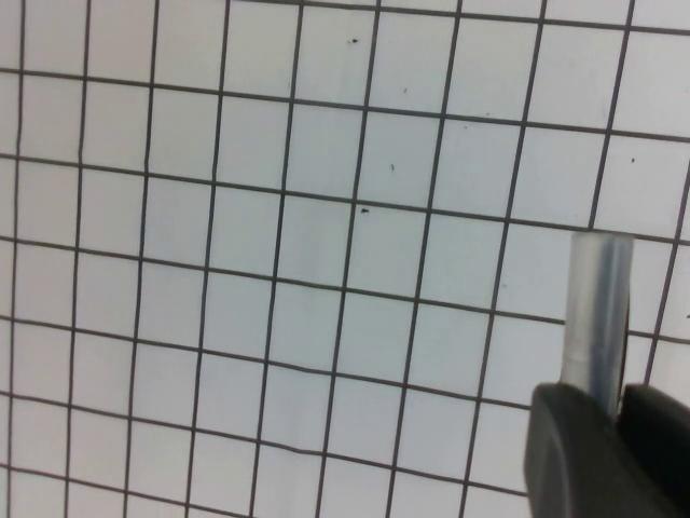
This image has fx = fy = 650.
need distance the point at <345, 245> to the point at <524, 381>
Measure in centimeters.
Approximately 13.6 centimeters.
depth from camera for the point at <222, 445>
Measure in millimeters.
Around 445 millimeters.
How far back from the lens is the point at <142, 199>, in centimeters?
Roughly 43.7 centimeters.
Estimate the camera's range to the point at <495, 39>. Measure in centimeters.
37.5 centimeters from the camera.
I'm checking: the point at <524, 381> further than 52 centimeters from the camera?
No.
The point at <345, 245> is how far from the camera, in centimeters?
Its depth is about 40.9 centimeters.
